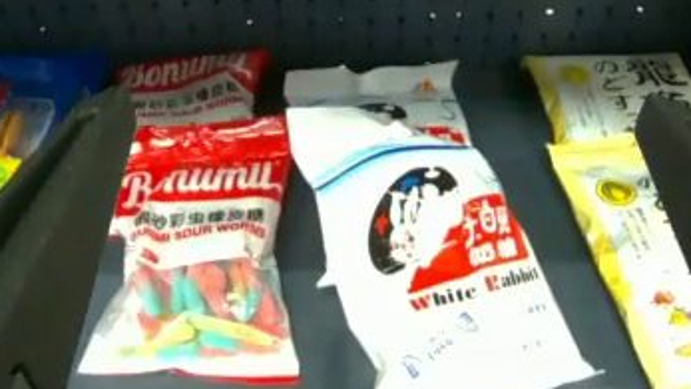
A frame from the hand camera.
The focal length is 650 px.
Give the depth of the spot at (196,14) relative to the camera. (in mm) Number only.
443
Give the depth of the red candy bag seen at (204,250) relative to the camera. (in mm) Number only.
362
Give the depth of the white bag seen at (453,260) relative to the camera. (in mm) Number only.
349
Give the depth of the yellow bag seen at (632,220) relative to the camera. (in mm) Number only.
386
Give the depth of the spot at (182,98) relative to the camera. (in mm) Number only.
441
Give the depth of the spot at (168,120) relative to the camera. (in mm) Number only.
433
